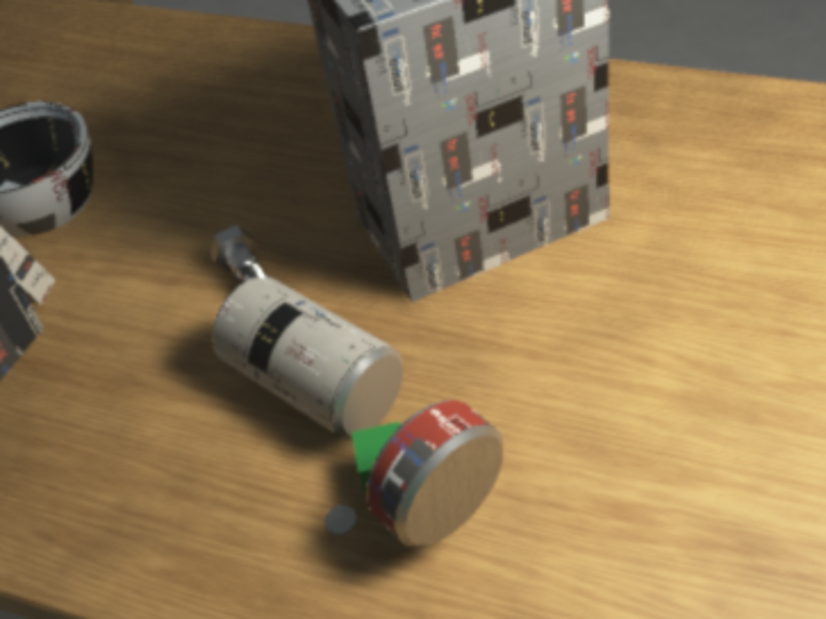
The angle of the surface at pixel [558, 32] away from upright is 0°.
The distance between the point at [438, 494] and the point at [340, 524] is 0.086 m.
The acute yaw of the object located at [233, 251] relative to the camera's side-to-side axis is 63°.
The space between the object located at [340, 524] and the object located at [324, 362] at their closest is 0.042 m.
